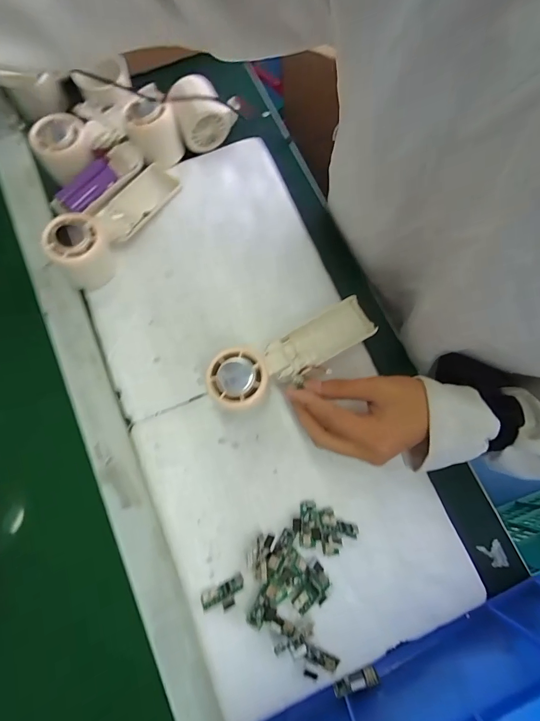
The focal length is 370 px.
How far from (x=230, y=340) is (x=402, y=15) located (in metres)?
0.275

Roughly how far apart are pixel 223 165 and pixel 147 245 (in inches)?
5.39

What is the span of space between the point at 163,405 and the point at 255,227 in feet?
0.728

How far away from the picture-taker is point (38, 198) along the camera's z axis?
0.433m

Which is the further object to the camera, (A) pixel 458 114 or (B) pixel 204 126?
(B) pixel 204 126

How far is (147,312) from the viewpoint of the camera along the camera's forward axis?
391 millimetres

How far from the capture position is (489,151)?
0.209 meters

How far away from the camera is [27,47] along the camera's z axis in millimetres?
272

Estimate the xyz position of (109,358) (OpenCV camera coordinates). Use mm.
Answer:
(-167, -2, 382)

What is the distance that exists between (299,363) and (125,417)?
18.2 centimetres

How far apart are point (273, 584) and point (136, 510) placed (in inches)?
5.67

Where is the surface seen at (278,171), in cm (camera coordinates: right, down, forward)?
(1.0, -22.2, 43.2)

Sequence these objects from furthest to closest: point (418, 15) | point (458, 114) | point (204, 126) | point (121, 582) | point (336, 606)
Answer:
point (121, 582) > point (204, 126) > point (336, 606) > point (458, 114) > point (418, 15)

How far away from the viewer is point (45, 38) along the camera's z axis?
0.890 feet

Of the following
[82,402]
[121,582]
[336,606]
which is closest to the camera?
[336,606]

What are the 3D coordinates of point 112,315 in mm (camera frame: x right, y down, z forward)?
(-167, -48, 391)

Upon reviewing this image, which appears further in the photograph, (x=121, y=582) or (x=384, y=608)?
(x=121, y=582)

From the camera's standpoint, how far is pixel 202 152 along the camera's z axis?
1.464 ft

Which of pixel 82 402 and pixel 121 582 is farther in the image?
pixel 121 582

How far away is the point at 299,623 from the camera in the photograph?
31.7 cm

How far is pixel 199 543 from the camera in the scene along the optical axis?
33.9cm

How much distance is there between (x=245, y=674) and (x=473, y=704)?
0.562ft

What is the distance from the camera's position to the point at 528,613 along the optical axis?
302mm
